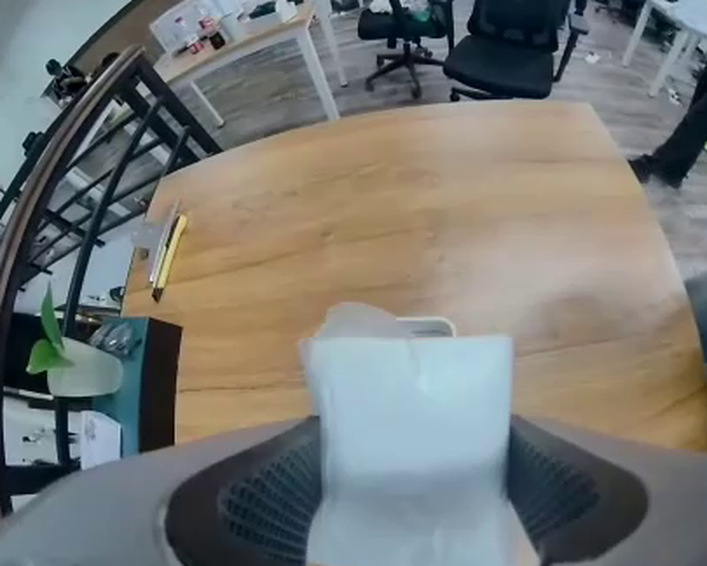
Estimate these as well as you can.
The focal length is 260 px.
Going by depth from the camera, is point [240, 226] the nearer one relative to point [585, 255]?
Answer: No
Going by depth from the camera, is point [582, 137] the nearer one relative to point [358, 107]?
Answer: Yes
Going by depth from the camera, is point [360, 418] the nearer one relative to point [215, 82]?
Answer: Yes
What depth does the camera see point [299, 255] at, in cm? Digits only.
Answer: 39.5
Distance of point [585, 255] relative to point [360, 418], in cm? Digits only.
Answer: 37.2
